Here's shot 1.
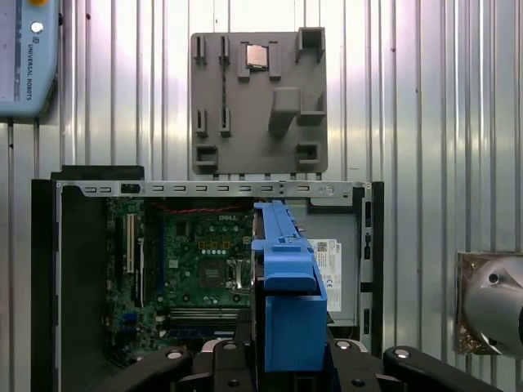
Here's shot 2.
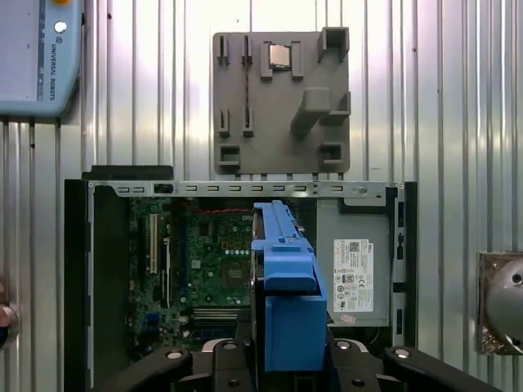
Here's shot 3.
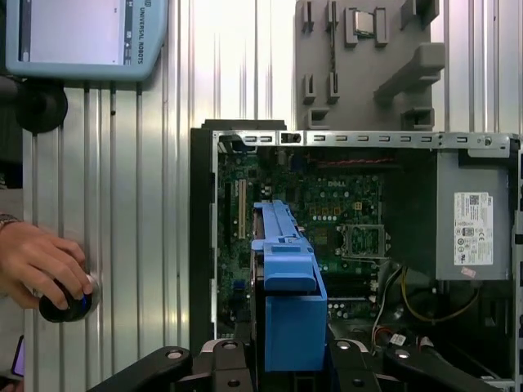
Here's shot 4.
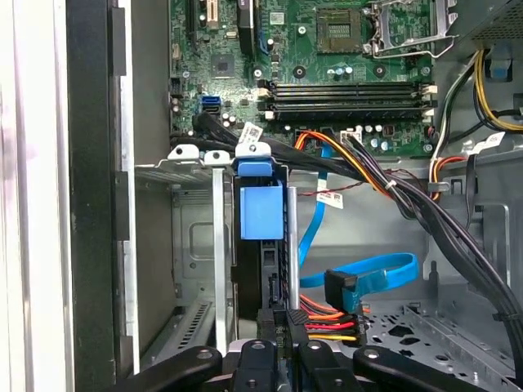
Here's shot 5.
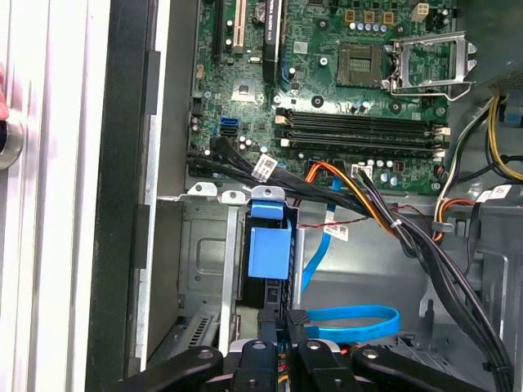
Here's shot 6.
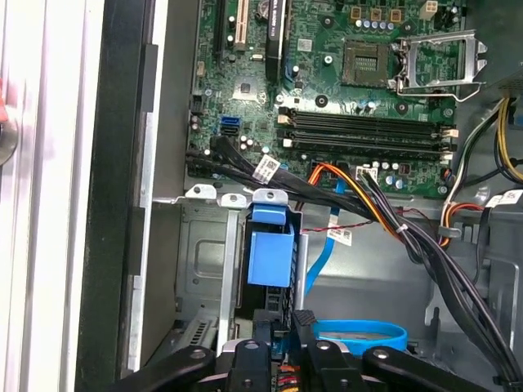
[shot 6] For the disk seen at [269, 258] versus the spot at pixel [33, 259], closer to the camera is the disk seen at [269, 258].
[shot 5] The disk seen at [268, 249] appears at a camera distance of 169 mm.
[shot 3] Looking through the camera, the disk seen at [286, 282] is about 108 mm away.
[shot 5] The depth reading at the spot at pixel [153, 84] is 158 mm.
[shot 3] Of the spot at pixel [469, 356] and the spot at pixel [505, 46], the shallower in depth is the spot at pixel [469, 356].
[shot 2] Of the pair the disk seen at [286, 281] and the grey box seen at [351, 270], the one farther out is the grey box.
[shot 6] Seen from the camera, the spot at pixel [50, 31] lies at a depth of 324 mm.
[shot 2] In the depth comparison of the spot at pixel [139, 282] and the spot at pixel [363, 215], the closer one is the spot at pixel [363, 215].
